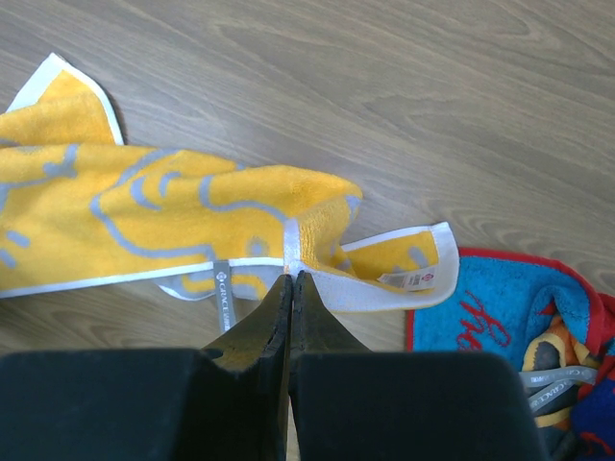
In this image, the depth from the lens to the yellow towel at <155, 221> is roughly 31 centimeters.
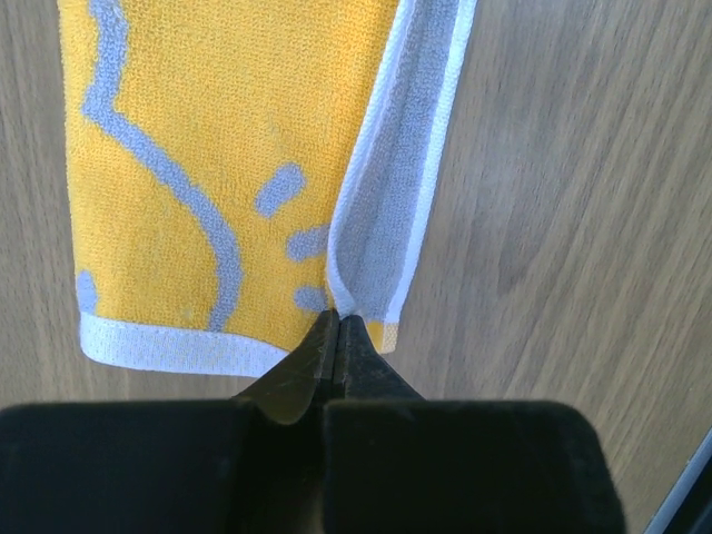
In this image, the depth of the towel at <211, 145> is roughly 15 centimeters.
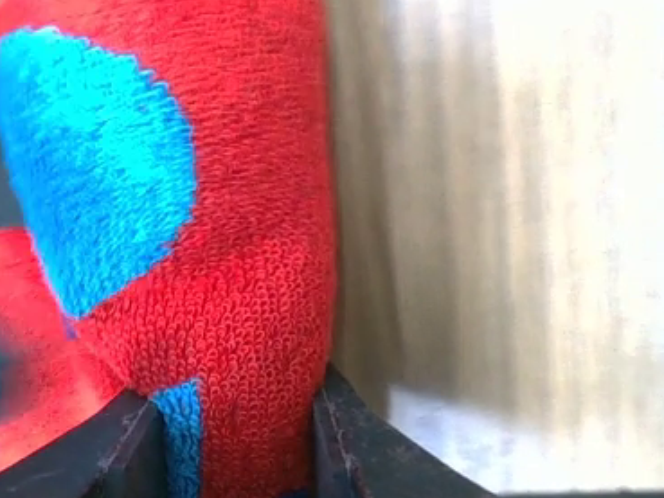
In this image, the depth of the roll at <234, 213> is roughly 11 centimeters.
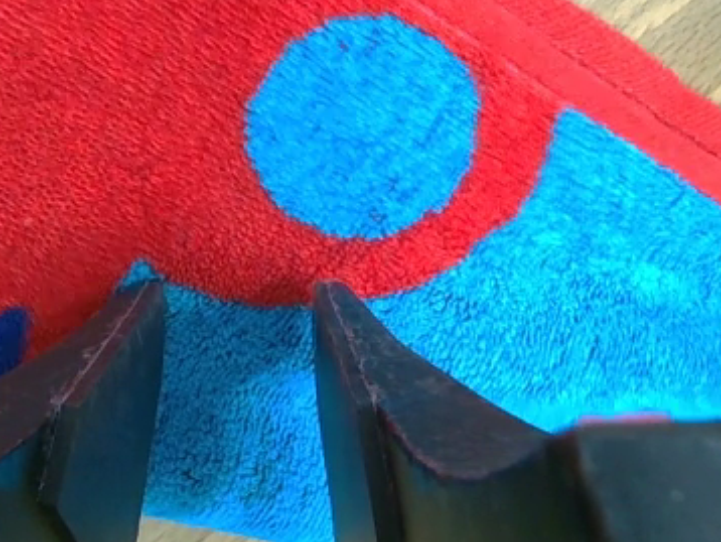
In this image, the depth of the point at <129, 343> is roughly 11 centimeters.
